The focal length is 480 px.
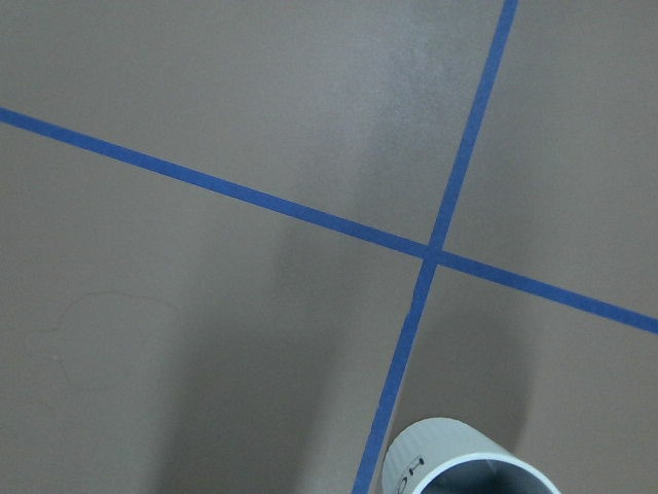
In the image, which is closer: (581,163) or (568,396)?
(568,396)

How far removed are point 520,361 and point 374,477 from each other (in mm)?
124

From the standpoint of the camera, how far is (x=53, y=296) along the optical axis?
0.327 m

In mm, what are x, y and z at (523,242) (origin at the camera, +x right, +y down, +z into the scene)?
(135, -2, 332)

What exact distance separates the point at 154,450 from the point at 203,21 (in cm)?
30.6

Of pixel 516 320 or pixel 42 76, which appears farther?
pixel 42 76

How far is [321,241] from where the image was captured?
13.08 inches

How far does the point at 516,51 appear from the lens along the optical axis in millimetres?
351

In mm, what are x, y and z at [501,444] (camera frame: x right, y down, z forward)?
(113, 131, 313)

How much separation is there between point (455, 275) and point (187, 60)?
0.249 meters

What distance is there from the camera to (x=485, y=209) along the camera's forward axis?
33.5 centimetres

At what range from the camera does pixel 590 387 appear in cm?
31.8

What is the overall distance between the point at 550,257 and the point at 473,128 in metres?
0.106

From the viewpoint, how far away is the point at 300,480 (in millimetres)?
311

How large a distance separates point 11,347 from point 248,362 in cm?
16.2

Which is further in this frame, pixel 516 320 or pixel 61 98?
pixel 61 98

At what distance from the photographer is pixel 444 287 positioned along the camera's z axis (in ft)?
1.075

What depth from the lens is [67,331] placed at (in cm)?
32.4

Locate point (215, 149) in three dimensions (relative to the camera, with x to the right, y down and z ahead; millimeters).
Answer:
(-82, -69, 341)

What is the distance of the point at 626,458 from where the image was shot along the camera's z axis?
31.2 cm

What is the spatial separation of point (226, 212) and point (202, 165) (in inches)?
1.54
